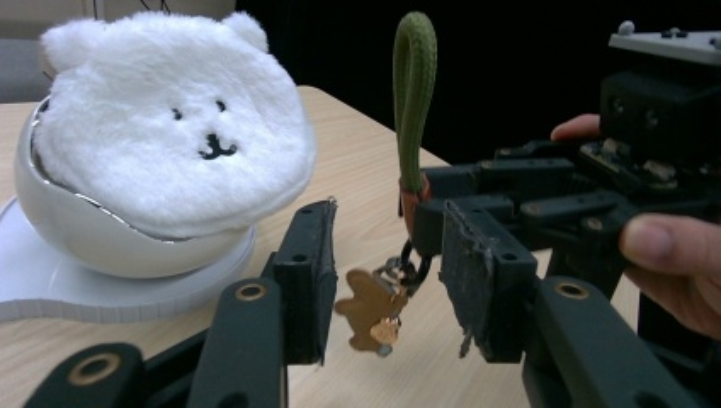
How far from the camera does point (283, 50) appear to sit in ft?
4.647

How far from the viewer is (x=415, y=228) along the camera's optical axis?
0.499ft

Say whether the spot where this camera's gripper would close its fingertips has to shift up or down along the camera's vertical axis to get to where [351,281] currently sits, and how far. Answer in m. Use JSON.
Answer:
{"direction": "down", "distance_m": 0.032}

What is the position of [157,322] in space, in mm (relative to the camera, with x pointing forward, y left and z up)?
(229, 127, -74)

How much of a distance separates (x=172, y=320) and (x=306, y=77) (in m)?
1.347

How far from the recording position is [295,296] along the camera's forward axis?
2.84 inches

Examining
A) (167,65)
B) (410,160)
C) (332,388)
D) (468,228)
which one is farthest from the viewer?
(332,388)

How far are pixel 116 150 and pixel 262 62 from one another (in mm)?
105

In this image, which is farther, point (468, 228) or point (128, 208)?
point (128, 208)

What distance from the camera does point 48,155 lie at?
0.173m

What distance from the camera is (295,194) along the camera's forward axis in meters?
0.239

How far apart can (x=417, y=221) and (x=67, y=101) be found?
0.568 feet

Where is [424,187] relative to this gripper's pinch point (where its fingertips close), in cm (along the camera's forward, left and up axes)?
(4.7, -1.8, 1.5)

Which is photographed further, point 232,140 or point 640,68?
point 232,140

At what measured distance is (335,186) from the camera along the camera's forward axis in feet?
1.414

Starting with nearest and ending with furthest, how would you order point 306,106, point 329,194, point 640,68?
point 640,68 → point 329,194 → point 306,106

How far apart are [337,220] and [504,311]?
0.309 meters

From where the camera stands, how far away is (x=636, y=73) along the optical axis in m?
0.168

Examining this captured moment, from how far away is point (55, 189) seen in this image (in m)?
0.174

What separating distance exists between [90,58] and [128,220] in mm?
81

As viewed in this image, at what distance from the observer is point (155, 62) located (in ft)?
0.652

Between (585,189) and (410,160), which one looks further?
(585,189)

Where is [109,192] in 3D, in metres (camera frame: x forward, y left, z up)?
(0.178, 0.122, 0.006)

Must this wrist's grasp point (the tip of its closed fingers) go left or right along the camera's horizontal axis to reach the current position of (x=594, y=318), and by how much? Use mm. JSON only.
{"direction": "right", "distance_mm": 29}

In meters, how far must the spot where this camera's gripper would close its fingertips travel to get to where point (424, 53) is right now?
0.056

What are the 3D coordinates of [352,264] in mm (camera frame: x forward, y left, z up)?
(329, 7, -54)

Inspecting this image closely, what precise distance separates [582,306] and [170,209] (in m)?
0.188
